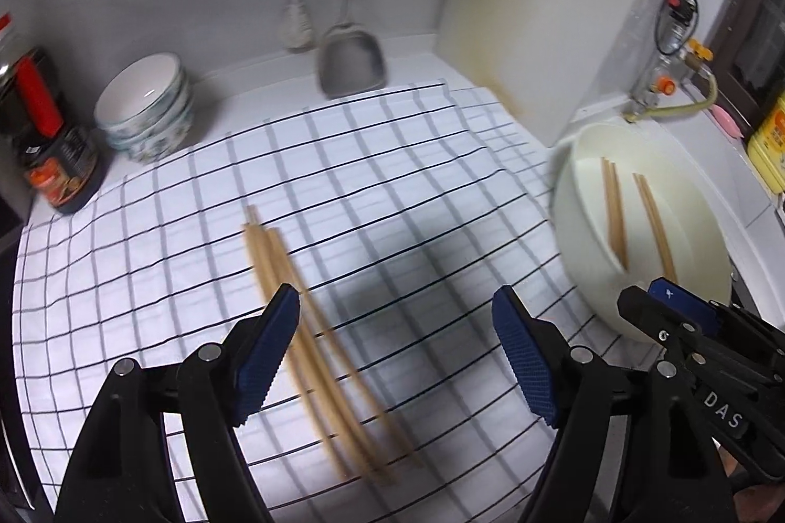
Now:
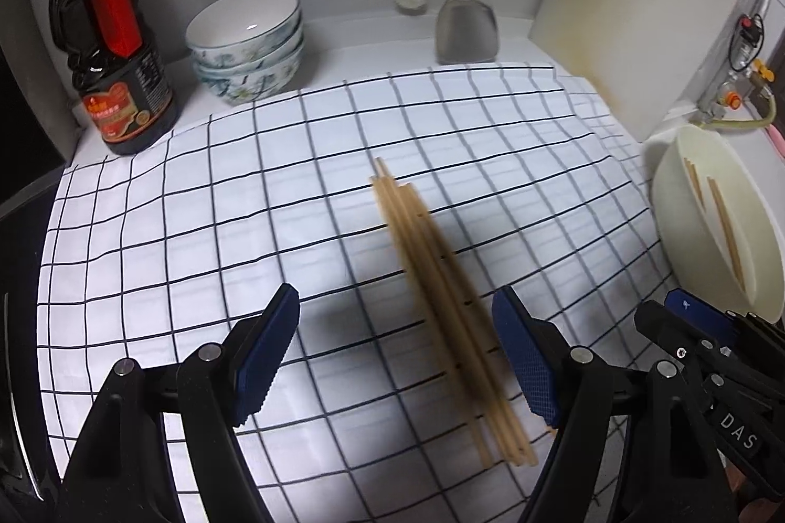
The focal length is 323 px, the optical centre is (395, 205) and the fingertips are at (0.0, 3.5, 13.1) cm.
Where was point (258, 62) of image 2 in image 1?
[149, 131]
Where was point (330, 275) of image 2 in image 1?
[210, 311]
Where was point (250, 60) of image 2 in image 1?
[142, 130]
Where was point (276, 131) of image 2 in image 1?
[171, 189]
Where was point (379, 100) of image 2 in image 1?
[256, 148]
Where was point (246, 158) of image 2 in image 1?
[149, 215]
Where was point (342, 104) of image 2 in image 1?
[223, 157]
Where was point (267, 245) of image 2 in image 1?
[164, 289]
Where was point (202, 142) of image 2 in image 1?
[118, 202]
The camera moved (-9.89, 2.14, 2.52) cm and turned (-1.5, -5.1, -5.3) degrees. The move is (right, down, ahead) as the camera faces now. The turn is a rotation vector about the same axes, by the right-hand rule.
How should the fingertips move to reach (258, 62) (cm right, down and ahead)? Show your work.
Match in image 1: (149, 131)
Lens distortion: too large to triangulate
Depth by eye ≈ 24.5 cm
Right of the camera ≈ -12.1 cm
Down from the camera ≈ -12.5 cm
Offset = (right, down, depth) - fingertips = (-12.1, -12.5, 24.5) - (0.0, 3.5, 13.1) = (-12.1, -16.0, 11.4) cm
Would closing now pinch that exact spot? no
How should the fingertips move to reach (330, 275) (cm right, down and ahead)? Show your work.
Match in image 1: (210, 311)
Lens distortion: too large to triangulate
Depth by eye ≈ 21.9 cm
Right of the camera ≈ -4.6 cm
Down from the camera ≈ 4.9 cm
Offset = (right, down, depth) - fingertips = (-4.6, 4.9, 21.9) - (0.0, 3.5, 13.1) = (-4.6, 1.4, 8.8) cm
Would closing now pinch that exact spot? no
